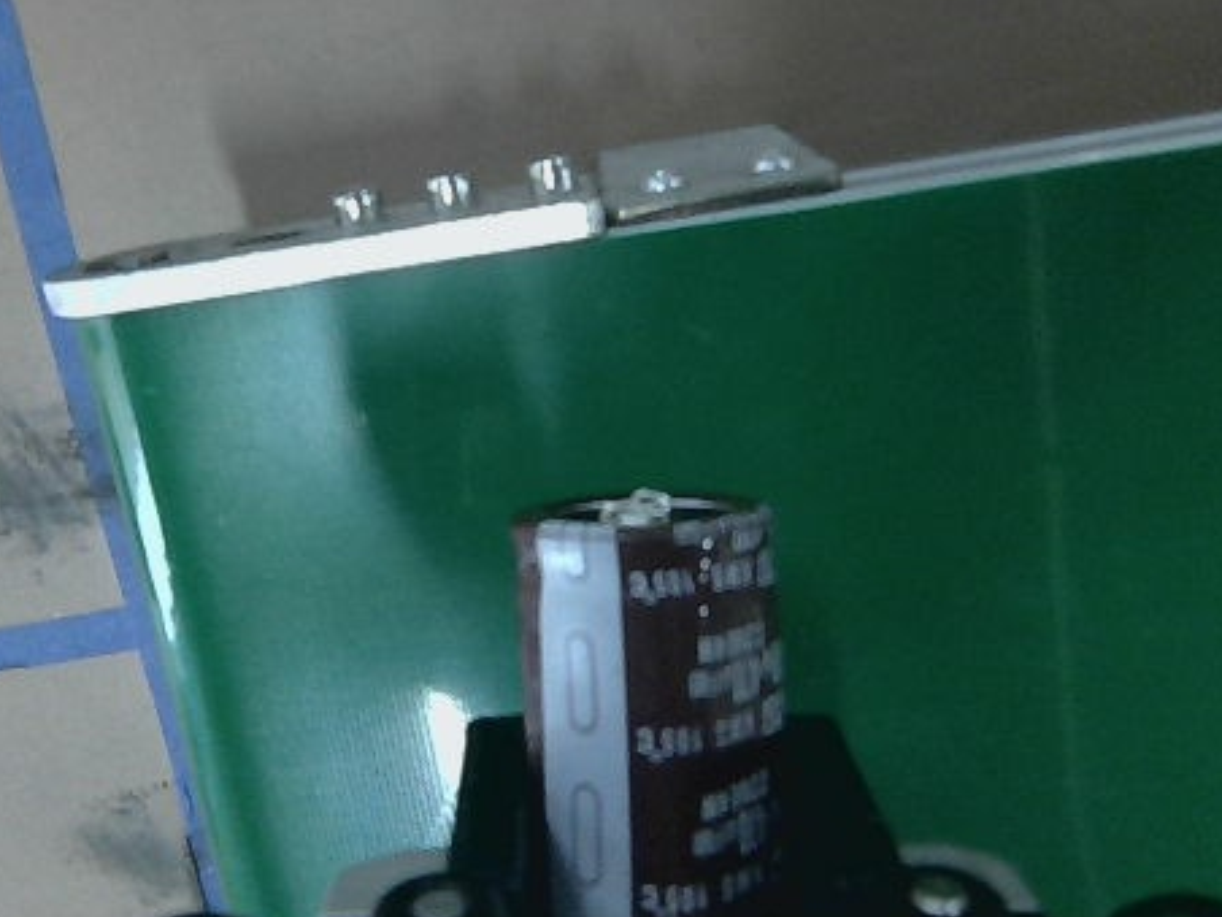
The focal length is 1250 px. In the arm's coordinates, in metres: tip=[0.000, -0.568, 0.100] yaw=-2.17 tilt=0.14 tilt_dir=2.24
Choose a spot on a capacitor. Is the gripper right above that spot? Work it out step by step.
Capacitor: pixel (647, 591)
Spot straight below the gripper: (647, 794)
Error right in the picture ~ -0.001 m
Error up in the picture ~ 0.038 m
Picture right, in the arm's axes = (cos(yaw), sin(yaw)) = (cos(-2.17), sin(-2.17)) = (-0.564, -0.826)
Picture up, in the arm's axes = (-sin(yaw), cos(yaw)) = (0.826, -0.564)
Move = error right * picture right + error up * picture up = -0.001 * (-0.564, -0.826) + 0.038 * (0.826, -0.564) = (0.032, -0.021) m
New position = tip + move = (0.000, -0.568) + (0.032, -0.021) = (0.032, -0.589) m
Distance to move = sqrt(0.032**2 + (-0.021)**2) = 0.038 m
Lined up (within 0.02 m)? 0.038 >= 0.02, so no
